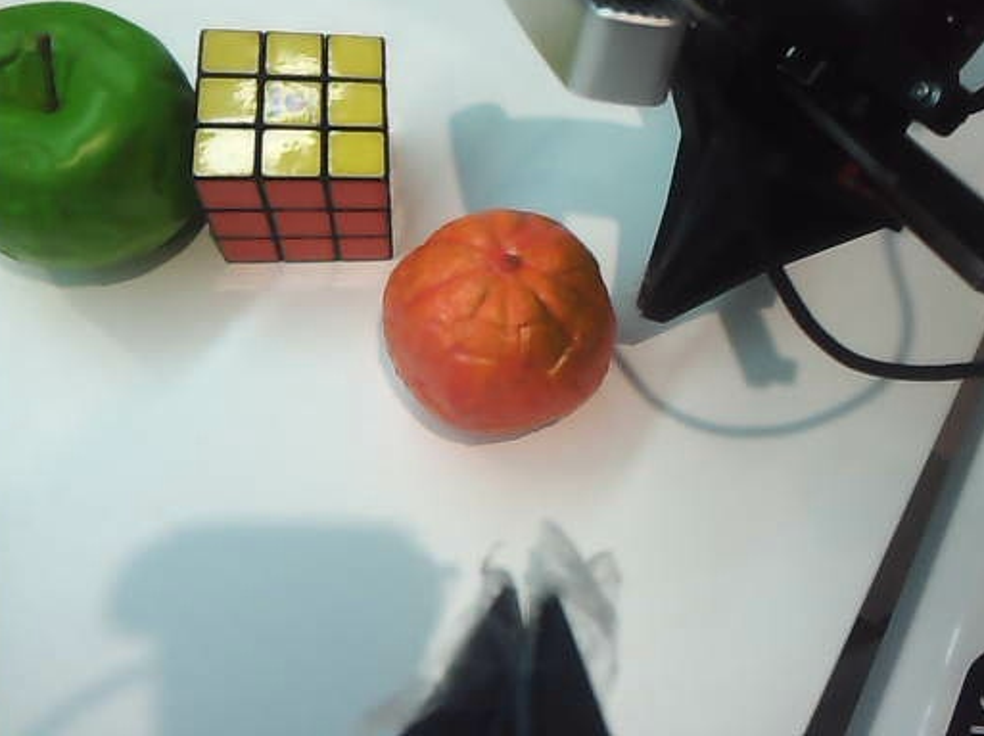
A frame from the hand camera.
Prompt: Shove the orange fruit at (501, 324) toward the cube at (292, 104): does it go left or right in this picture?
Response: left

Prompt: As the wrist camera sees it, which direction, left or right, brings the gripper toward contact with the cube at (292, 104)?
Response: left

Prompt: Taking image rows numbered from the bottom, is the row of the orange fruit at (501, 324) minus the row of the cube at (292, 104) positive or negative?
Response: negative

